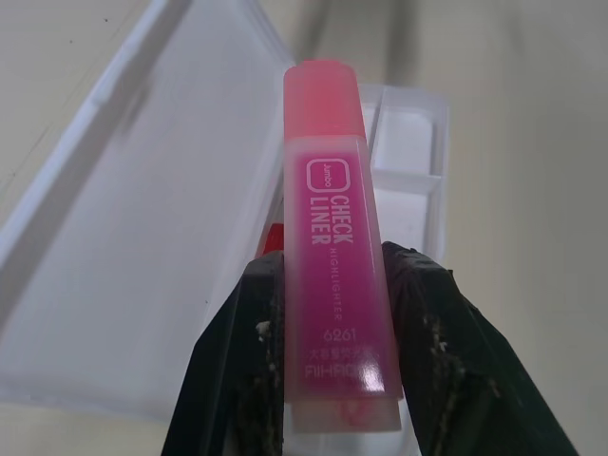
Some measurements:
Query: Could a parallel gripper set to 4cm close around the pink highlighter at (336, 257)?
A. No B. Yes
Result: B. Yes
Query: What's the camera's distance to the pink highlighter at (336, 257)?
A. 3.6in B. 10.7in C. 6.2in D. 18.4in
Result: A. 3.6in
